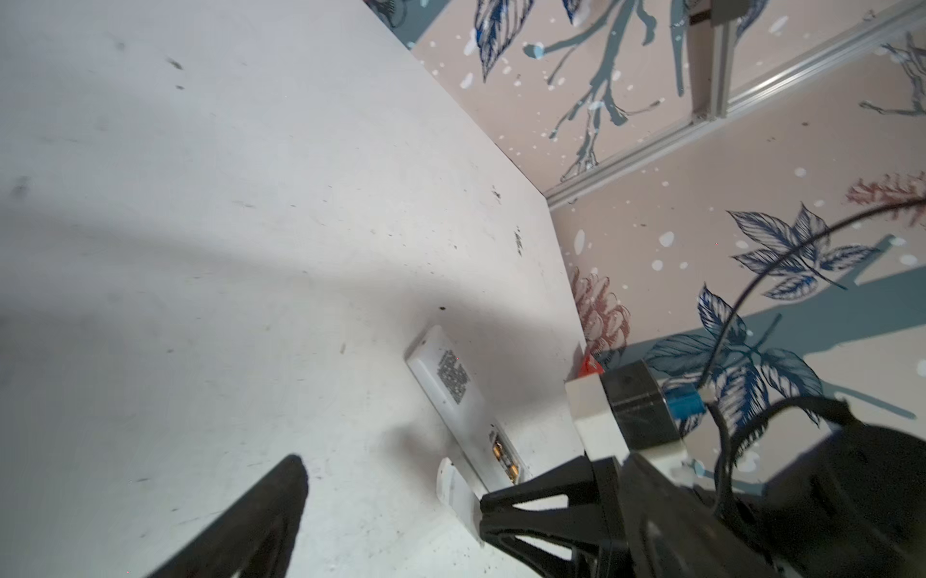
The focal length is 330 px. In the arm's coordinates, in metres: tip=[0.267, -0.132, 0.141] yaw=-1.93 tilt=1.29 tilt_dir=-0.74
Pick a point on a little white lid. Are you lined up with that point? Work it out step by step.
Little white lid: pixel (453, 493)
Going straight down, the gripper lands at: (242, 499)
Offset right in the image ~ 0.111 m
Offset up in the image ~ 0.008 m
Image right, in the arm's axes = (cos(yaw), sin(yaw)) = (cos(-1.93), sin(-1.93)) = (-0.352, -0.936)
Image up, in the arm's axes = (-sin(yaw), cos(yaw)) = (0.936, -0.352)
Move = offset right * image right + offset up * image up = 0.111 * (-0.352, -0.936) + 0.008 * (0.936, -0.352) = (-0.032, -0.107) m
Target = tip + move = (0.267, -0.132) + (-0.032, -0.107) = (0.235, -0.239) m
Distance to move = sqrt((-0.032)**2 + (-0.107)**2) = 0.112 m
Lined up (within 0.02 m)? 0.112 >= 0.02, so no
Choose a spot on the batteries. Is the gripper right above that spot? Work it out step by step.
Batteries: pixel (504, 459)
Going straight down, the gripper lands at: (242, 499)
Offset right in the image ~ 0.217 m
Offset up in the image ~ 0.042 m
Image right, in the arm's axes = (cos(yaw), sin(yaw)) = (cos(-1.93), sin(-1.93)) = (-0.352, -0.936)
Image up, in the arm's axes = (-sin(yaw), cos(yaw)) = (0.936, -0.352)
Move = offset right * image right + offset up * image up = 0.217 * (-0.352, -0.936) + 0.042 * (0.936, -0.352) = (-0.037, -0.218) m
Target = tip + move = (0.267, -0.132) + (-0.037, -0.218) = (0.230, -0.350) m
Distance to move = sqrt((-0.037)**2 + (-0.218)**2) = 0.221 m
Lined up (within 0.02 m)? 0.221 >= 0.02, so no
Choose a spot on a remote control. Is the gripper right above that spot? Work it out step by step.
Remote control: pixel (446, 386)
Going straight down, the gripper lands at: (242, 499)
Offset right in the image ~ 0.128 m
Offset up in the image ~ 0.083 m
Image right, in the arm's axes = (cos(yaw), sin(yaw)) = (cos(-1.93), sin(-1.93)) = (-0.352, -0.936)
Image up, in the arm's axes = (-sin(yaw), cos(yaw)) = (0.936, -0.352)
Move = offset right * image right + offset up * image up = 0.128 * (-0.352, -0.936) + 0.083 * (0.936, -0.352) = (0.033, -0.149) m
Target = tip + move = (0.267, -0.132) + (0.033, -0.149) = (0.300, -0.281) m
Distance to move = sqrt(0.033**2 + (-0.149)**2) = 0.153 m
Lined up (within 0.02 m)? 0.153 >= 0.02, so no
